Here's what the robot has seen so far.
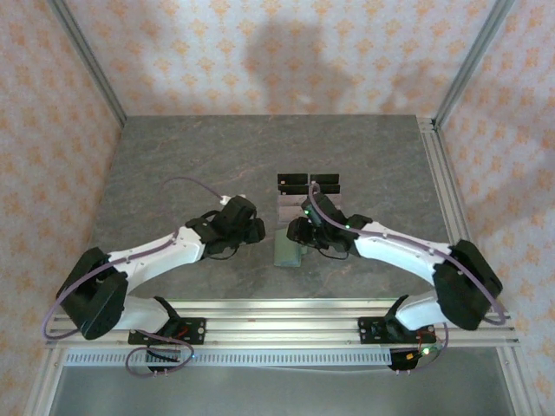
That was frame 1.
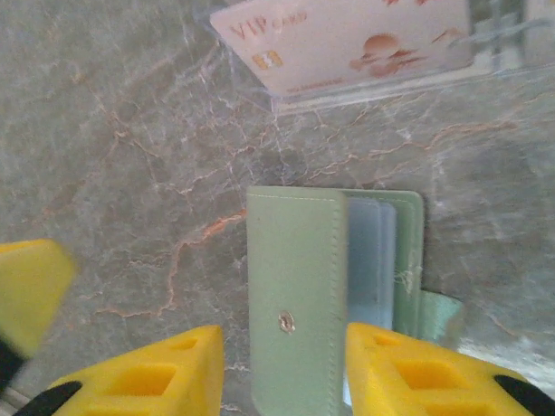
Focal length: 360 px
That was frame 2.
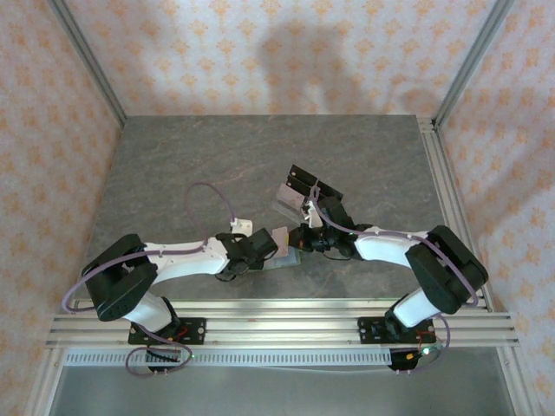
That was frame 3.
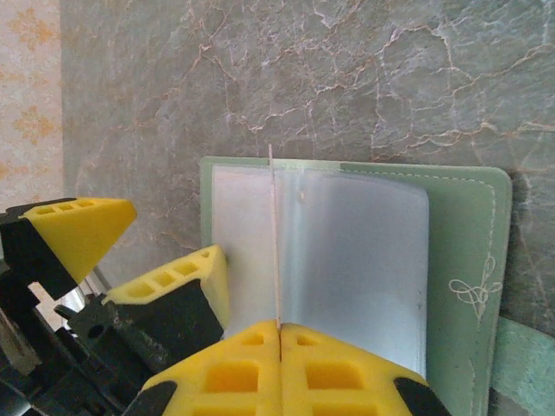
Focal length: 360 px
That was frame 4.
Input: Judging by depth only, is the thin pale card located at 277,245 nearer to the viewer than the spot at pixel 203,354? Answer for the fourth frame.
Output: No.
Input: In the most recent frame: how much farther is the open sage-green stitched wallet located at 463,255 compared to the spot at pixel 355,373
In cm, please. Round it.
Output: ~4 centimeters.
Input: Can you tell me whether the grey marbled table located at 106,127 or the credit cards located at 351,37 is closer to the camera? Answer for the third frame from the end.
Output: The credit cards.
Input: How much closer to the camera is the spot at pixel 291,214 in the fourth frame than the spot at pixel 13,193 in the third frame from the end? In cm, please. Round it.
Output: 20 centimeters.
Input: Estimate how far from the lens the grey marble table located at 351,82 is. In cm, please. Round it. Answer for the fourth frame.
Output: ~13 centimeters.
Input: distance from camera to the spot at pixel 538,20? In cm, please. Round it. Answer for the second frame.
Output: ~10 centimeters.
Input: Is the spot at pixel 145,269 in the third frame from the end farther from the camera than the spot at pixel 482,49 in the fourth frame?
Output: Yes.
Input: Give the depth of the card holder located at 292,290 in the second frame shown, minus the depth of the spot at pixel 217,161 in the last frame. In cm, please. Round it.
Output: -7 centimeters.
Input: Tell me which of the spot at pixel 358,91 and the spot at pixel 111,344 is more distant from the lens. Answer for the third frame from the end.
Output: The spot at pixel 111,344.
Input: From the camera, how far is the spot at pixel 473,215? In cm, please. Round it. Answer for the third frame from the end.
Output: ~14 centimeters.
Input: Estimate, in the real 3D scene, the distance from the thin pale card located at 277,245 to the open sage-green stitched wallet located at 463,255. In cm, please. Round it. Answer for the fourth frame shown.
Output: ~7 centimeters.
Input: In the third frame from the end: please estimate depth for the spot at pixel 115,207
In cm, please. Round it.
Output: ~26 centimeters.
